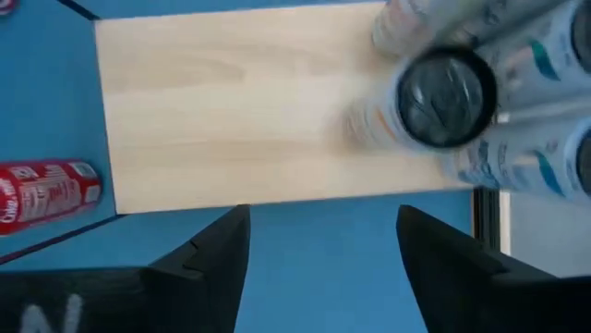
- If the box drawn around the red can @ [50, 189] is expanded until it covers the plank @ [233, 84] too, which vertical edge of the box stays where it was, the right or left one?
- left
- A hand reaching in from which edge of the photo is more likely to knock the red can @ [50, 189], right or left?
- left
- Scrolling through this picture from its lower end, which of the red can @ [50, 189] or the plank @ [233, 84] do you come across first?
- the red can
